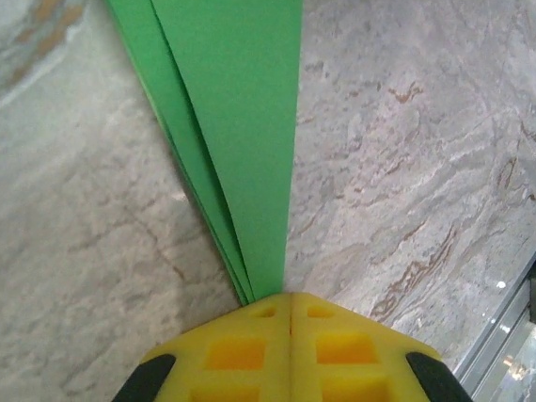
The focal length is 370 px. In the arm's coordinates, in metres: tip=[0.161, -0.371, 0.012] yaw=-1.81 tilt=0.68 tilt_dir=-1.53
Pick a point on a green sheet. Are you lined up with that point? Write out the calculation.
Green sheet: pixel (209, 20)
Spot straight below the gripper: (282, 311)
Gap right in the picture ≈ -0.018 m
Gap up in the picture ≈ 0.068 m
Picture right, in the arm's axes = (cos(yaw), sin(yaw)) = (cos(-1.81), sin(-1.81)) = (-0.237, -0.972)
Picture up, in the arm's axes = (-sin(yaw), cos(yaw)) = (0.972, -0.237)
Move = gap right × picture right + gap up × picture up = -0.018 × (-0.237, -0.972) + 0.068 × (0.972, -0.237) = (0.070, 0.001) m
Target = tip + move = (0.161, -0.371) + (0.070, 0.001) = (0.231, -0.370) m
Distance to move = √(0.070² + 0.001²) = 0.070 m
Lined up (within 0.02 m)? 0.070 ≥ 0.02, so no
